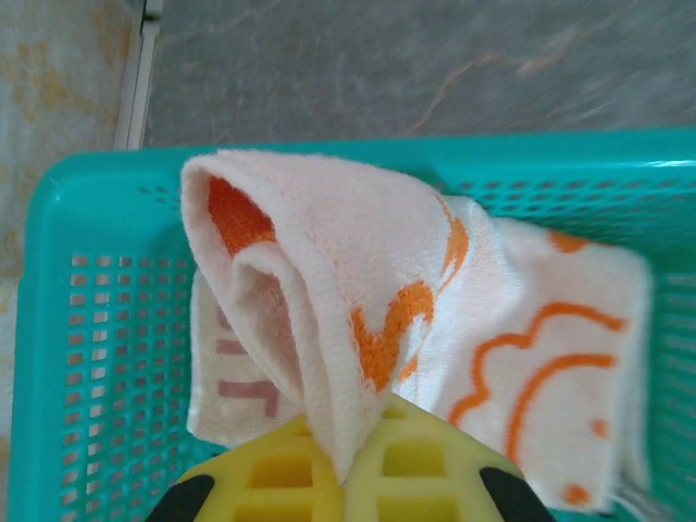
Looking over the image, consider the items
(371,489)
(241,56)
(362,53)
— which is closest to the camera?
(371,489)

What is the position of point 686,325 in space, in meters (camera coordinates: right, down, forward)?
(0.167, 0.031, 0.206)

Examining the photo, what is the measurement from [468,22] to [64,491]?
35.4 centimetres

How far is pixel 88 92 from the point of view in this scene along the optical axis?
0.348 metres

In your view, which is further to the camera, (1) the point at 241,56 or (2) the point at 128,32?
(2) the point at 128,32

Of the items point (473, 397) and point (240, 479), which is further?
point (473, 397)

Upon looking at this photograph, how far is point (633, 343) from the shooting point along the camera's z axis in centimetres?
21.5

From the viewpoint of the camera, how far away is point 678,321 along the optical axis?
210 millimetres

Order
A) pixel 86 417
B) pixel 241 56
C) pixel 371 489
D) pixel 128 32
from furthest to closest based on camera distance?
pixel 128 32 → pixel 241 56 → pixel 86 417 → pixel 371 489

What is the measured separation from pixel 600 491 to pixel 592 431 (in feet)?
0.098

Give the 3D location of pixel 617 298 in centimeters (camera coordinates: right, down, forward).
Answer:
(13.9, 1.8, 21.5)

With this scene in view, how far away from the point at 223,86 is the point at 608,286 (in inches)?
10.87

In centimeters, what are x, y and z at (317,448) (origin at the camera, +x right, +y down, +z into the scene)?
(-0.4, 3.2, 7.3)

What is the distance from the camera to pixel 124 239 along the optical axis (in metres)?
0.245

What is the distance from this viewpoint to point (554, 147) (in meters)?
0.155

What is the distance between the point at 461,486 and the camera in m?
0.061

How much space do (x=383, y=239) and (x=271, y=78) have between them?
249 millimetres

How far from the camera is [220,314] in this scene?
267 millimetres

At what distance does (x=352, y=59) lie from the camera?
284mm

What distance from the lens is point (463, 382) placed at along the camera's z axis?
0.222m

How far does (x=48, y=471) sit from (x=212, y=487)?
0.211 meters

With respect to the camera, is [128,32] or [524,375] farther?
[128,32]

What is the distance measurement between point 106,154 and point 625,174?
8.79 inches
